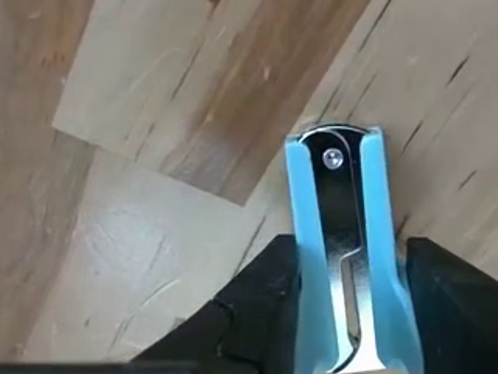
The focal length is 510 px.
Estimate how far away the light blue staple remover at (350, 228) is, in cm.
11.8
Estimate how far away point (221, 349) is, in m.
0.061
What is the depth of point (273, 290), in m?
0.078
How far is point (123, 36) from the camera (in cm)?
9.8
